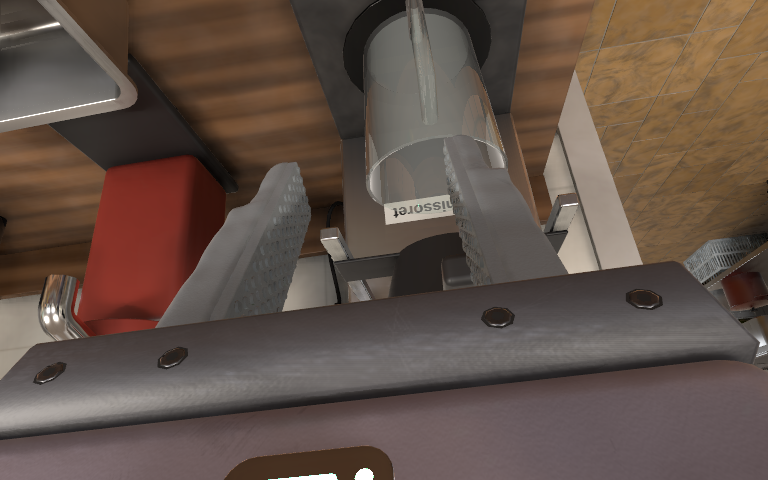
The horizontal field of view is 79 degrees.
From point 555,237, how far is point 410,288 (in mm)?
113

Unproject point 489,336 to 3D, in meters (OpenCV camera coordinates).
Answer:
(0.015, 0.014, 0.066)

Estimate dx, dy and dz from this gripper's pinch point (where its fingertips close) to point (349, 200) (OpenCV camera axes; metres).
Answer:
(-0.034, -0.019, 0.325)

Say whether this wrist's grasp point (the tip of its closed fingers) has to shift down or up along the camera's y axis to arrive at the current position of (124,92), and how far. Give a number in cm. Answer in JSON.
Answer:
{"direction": "up", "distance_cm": 9.5}

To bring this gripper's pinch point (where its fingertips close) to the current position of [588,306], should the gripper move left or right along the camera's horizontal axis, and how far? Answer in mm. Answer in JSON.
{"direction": "right", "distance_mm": 33}

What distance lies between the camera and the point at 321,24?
0.406 metres

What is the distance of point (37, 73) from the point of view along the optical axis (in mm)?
408

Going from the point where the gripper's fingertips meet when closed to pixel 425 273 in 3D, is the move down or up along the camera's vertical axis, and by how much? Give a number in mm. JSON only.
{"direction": "down", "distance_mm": 46}

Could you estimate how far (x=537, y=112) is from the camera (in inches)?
23.57

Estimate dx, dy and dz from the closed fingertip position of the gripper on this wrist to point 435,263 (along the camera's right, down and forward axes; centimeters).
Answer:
(3.7, 4.0, 12.0)

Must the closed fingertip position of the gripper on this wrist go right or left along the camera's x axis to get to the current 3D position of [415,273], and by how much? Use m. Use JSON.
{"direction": "right", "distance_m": 0.024}

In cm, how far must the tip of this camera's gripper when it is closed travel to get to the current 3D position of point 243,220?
6.2

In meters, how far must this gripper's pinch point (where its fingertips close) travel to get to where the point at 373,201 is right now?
0.321

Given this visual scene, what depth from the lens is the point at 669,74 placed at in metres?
1.826

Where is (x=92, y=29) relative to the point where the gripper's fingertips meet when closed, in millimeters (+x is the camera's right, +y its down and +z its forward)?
(-213, -132, 163)

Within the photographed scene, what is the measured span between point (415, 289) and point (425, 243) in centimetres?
3.6

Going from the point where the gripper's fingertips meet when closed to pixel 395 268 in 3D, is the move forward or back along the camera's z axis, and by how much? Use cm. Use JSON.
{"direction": "forward", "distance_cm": 15.2}

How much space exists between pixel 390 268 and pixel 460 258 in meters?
0.144

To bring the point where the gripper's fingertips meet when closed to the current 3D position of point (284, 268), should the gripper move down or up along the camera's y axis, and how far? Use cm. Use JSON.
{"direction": "down", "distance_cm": 3.3}

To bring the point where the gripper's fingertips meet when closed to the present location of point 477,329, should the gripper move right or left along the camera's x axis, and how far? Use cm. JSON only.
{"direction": "right", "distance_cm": 1.7}
